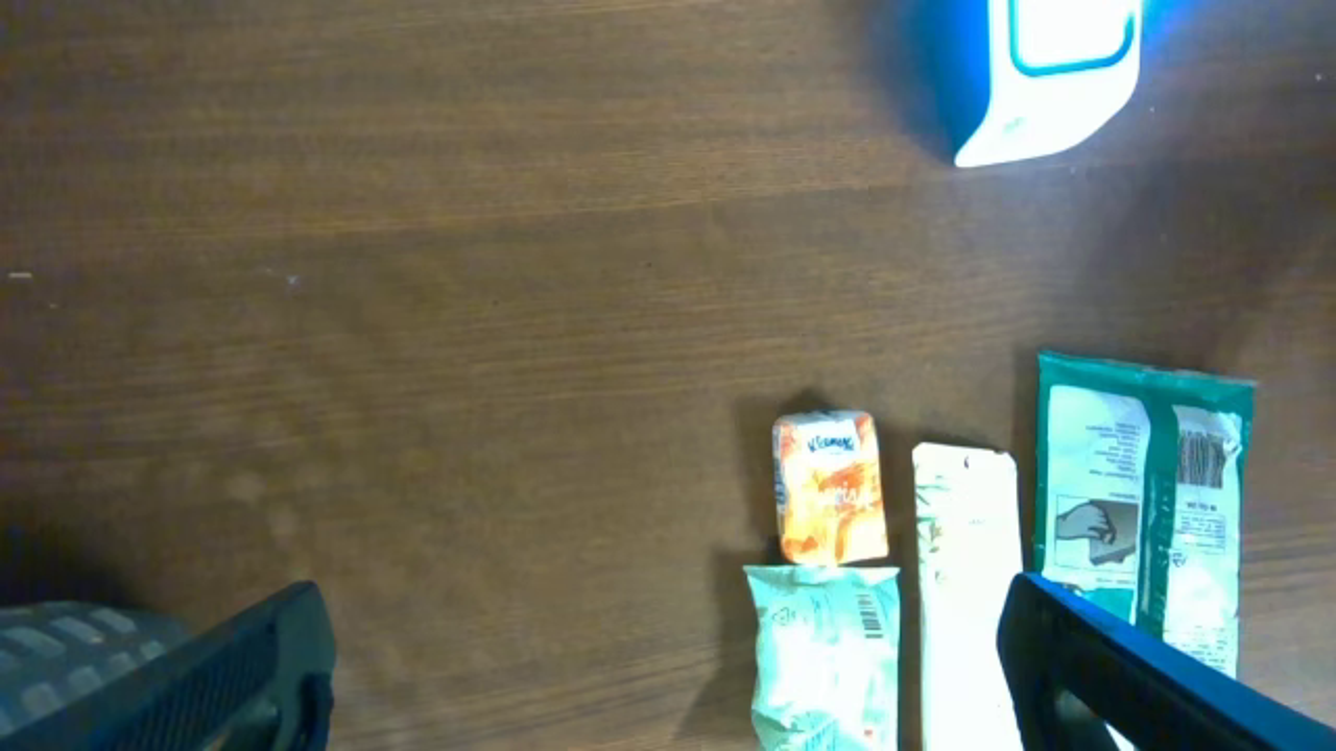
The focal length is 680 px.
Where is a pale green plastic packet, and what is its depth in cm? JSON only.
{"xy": [827, 608], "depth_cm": 34.4}
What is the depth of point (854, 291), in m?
0.395
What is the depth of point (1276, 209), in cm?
44.0
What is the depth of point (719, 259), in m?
0.386
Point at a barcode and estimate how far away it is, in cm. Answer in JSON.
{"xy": [1199, 445], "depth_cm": 39.3}
